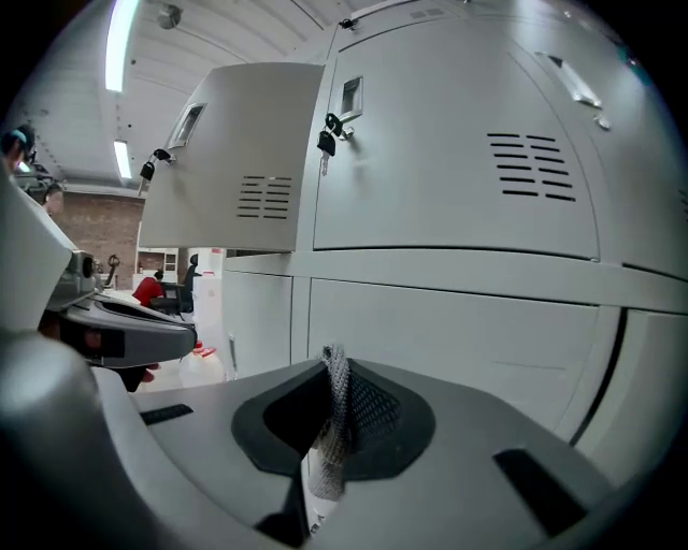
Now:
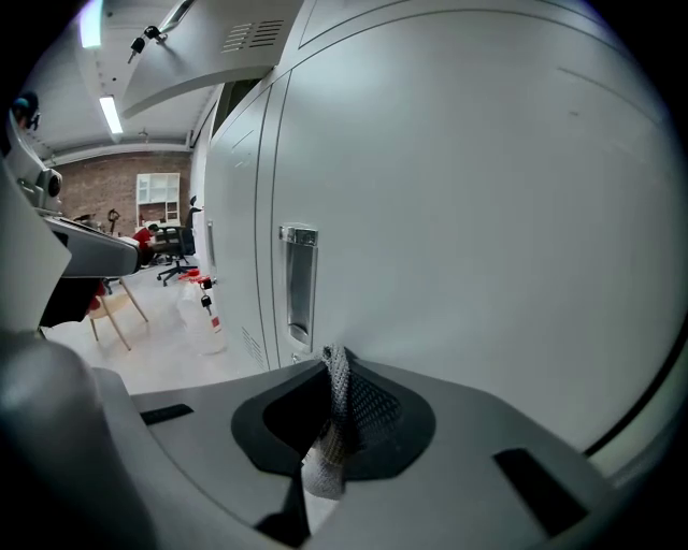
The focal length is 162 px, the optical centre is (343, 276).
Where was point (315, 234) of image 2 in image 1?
hidden
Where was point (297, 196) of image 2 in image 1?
hidden
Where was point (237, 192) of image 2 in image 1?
[269, 347]
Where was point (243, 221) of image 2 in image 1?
hidden
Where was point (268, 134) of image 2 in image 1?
[299, 332]
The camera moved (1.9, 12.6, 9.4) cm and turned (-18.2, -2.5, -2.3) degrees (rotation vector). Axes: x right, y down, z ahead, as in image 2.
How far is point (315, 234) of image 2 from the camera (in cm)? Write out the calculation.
Same point in image 1: hidden, so can't triangulate
Estimated depth ≈ 9.8 cm
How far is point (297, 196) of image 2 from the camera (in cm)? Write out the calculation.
Same point in image 1: hidden, so can't triangulate
Estimated depth ≈ 10.1 cm
